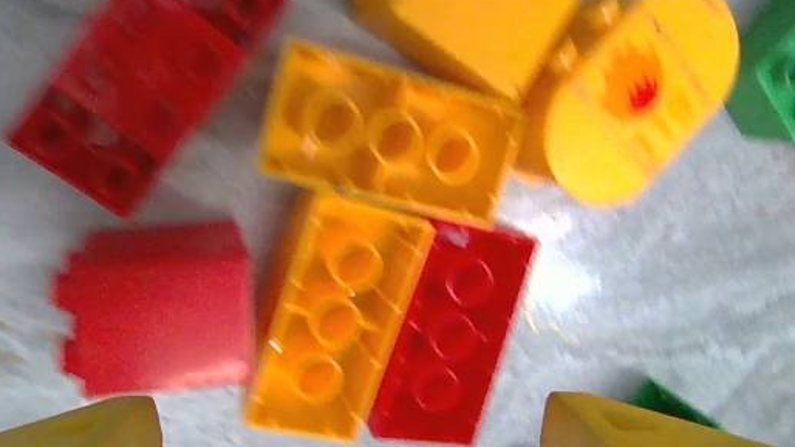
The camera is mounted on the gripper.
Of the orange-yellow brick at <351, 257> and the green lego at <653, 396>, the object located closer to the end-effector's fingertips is the orange-yellow brick.
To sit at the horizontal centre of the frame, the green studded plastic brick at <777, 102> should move left.
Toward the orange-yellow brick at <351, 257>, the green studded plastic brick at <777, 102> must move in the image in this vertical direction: down.
